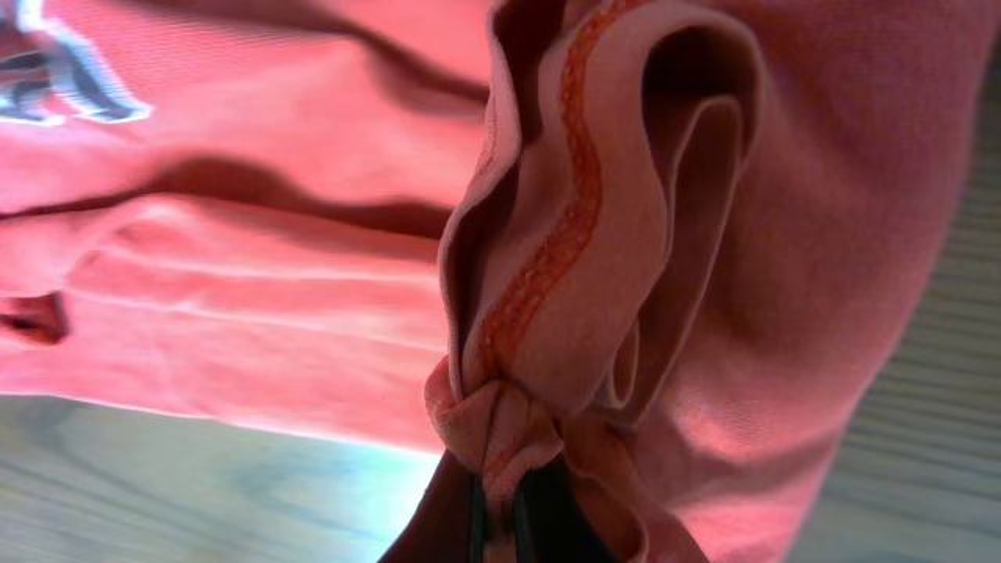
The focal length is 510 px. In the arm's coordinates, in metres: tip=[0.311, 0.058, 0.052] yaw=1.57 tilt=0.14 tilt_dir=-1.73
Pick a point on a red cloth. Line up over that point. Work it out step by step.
Red cloth: pixel (269, 211)
Spot straight below the gripper: (525, 316)
Error right in the image ~ -0.075 m
Error up in the image ~ 0.029 m
Image right, in the arm's axes = (cos(yaw), sin(yaw)) = (cos(1.57), sin(1.57)) = (0.001, 1.000)
Image up, in the arm's axes = (-sin(yaw), cos(yaw)) = (-1.000, 0.001)
Move = error right * image right + error up * image up = -0.075 * (0.001, 1.000) + 0.029 * (-1.000, 0.001) = (-0.029, -0.075) m
New position = tip + move = (0.311, 0.058) + (-0.029, -0.075) = (0.282, -0.017) m
Length of the move = sqrt((-0.029)**2 + (-0.075)**2) = 0.080 m
Already lined up (within 0.02 m)? 0.080 >= 0.02, so no
